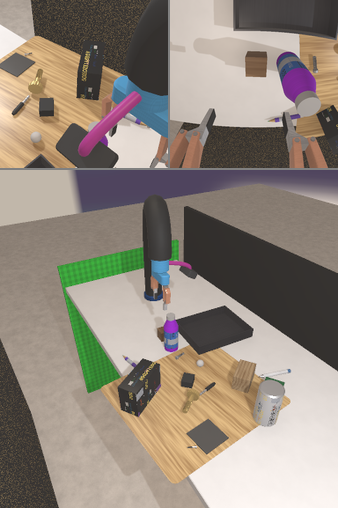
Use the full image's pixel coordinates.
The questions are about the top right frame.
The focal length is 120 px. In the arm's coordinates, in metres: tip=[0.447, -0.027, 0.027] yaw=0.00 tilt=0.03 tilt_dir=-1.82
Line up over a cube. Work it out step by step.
Cube: pixel (255, 64)
Going straight down, the gripper lands at: (254, 71)
Gap right in the picture ≈ 0.003 m
Gap up in the picture ≈ 0.015 m
Picture right, in the arm's axes = (cos(yaw), sin(yaw)) = (cos(0.00), sin(0.00)) = (1.000, 0.000)
Picture up, in the arm's axes = (-sin(yaw), cos(yaw)) = (0.000, 1.000)
Move = gap right * picture right + gap up * picture up = 0.003 * (1.000, 0.000) + 0.015 * (0.000, 1.000) = (0.003, 0.015) m
Target = tip + move = (0.447, -0.027) + (0.003, 0.015) = (0.450, -0.012) m
Distance to move = sqrt(0.003^2 + 0.015^2) = 0.015 m
Lined up before the move (within 0.02 m)? 0.015 < 0.02, so yes
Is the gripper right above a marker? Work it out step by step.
Marker: pixel (280, 118)
Going straight down, the gripper lands at: (254, 71)
Gap right in the picture ≈ 0.072 m
Gap up in the picture ≈ -0.153 m
Picture right, in the arm's axes = (cos(yaw), sin(yaw)) = (cos(0.00), sin(0.00)) = (1.000, 0.000)
Picture up, in the arm's axes = (-sin(yaw), cos(yaw)) = (0.000, 1.000)
Move = gap right * picture right + gap up * picture up = 0.072 * (1.000, 0.000) + (-0.153) * (0.000, 1.000) = (0.072, -0.153) m
Target = tip + move = (0.447, -0.027) + (0.072, -0.153) = (0.519, -0.180) m
Distance to move = sqrt(0.072^2 + (-0.153)^2) = 0.169 m
Lined up (within 0.02 m)? 0.169 >= 0.02, so no
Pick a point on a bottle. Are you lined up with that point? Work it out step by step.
Bottle: pixel (298, 84)
Going straight down, the gripper lands at: (254, 71)
Gap right in the picture ≈ 0.059 m
Gap up in the picture ≈ 0.021 m, after correcting for the viewing angle (in raw pixels, the point is below the landing spot)
Picture right, in the arm's axes = (cos(yaw), sin(yaw)) = (cos(0.00), sin(0.00)) = (1.000, 0.000)
Picture up, in the arm's axes = (-sin(yaw), cos(yaw)) = (0.000, 1.000)
Move = gap right * picture right + gap up * picture up = 0.059 * (1.000, 0.000) + 0.021 * (0.000, 1.000) = (0.059, 0.021) m
Target = tip + move = (0.447, -0.027) + (0.059, 0.021) = (0.506, -0.006) m
Distance to move = sqrt(0.059^2 + 0.021^2) = 0.063 m
Lined up (within 0.02 m)? 0.063 >= 0.02, so no
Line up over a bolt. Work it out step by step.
Bolt: pixel (314, 65)
Going straight down, the gripper lands at: (254, 71)
Gap right in the picture ≈ 0.128 m
Gap up in the picture ≈ 0.010 m
Picture right, in the arm's axes = (cos(yaw), sin(yaw)) = (cos(0.00), sin(0.00)) = (1.000, 0.000)
Picture up, in the arm's axes = (-sin(yaw), cos(yaw)) = (0.000, 1.000)
Move = gap right * picture right + gap up * picture up = 0.128 * (1.000, 0.000) + 0.010 * (0.000, 1.000) = (0.128, 0.010) m
Target = tip + move = (0.447, -0.027) + (0.128, 0.010) = (0.575, -0.017) m
Distance to move = sqrt(0.128^2 + 0.010^2) = 0.128 m
Lined up before the move (within 0.02 m)? 0.128 >= 0.02, so no
